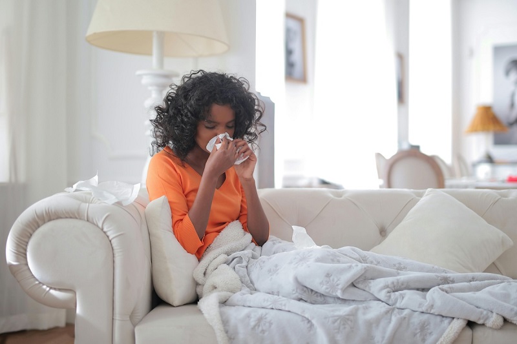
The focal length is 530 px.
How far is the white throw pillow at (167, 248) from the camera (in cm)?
147.2
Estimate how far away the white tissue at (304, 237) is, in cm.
173.9
